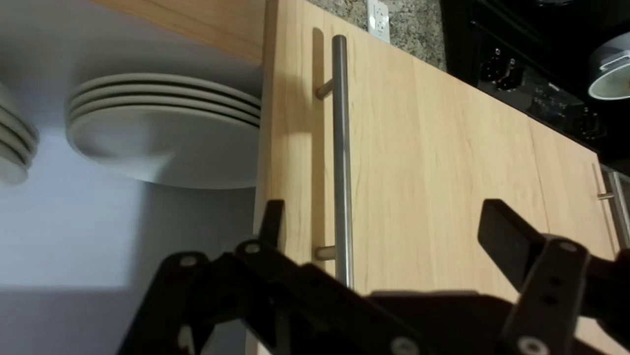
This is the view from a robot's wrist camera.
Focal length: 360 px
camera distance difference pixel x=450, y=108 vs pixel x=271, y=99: 13.5 cm
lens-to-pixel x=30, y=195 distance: 39.2 cm
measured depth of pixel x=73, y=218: 41.0 cm
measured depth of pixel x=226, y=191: 51.7 cm
